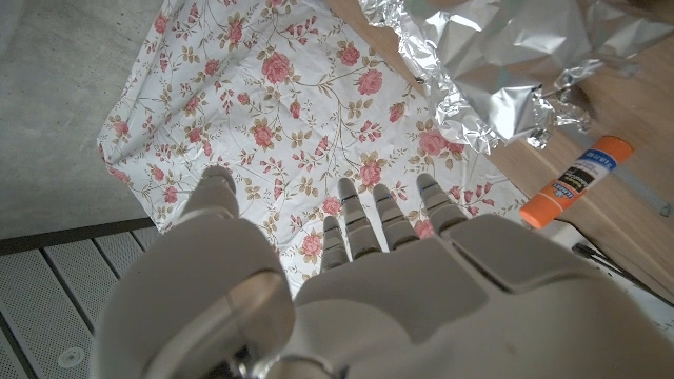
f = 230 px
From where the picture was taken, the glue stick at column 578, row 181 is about 239 mm away.
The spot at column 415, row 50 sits 359 mm from the camera.
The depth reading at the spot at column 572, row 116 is 229 mm.
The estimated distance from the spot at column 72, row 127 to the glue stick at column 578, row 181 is 1470 mm.
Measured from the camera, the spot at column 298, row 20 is 647 mm away.
